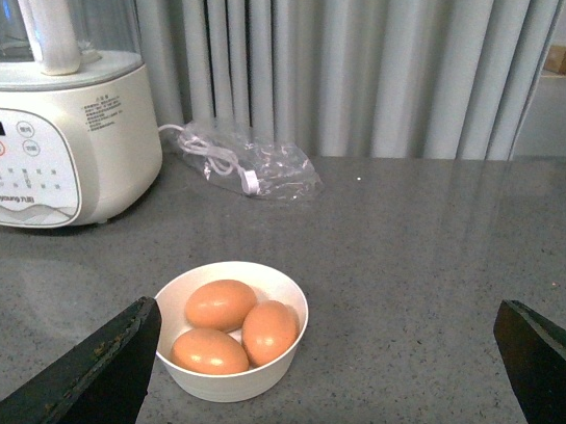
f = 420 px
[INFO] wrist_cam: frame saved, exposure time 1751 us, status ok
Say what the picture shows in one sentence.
The picture shows a gripper's view of a white bowl of brown eggs on a dark speckled surface, with a white appliance and a plastic bag behind it.
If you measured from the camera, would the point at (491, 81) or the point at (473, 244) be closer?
point at (473, 244)
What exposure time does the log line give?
1751 us
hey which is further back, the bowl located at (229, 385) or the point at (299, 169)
point at (299, 169)
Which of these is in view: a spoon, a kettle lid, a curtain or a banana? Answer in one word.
Curtain
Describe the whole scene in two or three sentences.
A white bowl holding three brown eggs sits on a dark grey speckled surface, with black gripper fingers at the lower left and right edges. Behind it on the left are a rounded white appliance and a clear plastic bag with a white cord. Pale grey curtains hang across the background.
